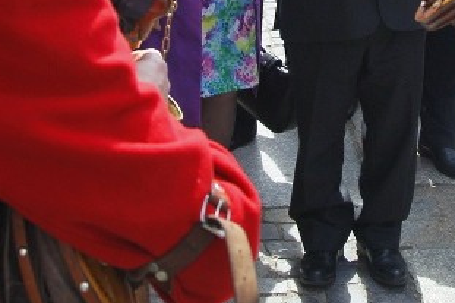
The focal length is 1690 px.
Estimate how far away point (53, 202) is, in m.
2.77
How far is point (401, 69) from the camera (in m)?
4.80
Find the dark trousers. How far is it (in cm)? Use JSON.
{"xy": [326, 129], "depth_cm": 478.5}
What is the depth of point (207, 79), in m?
5.16
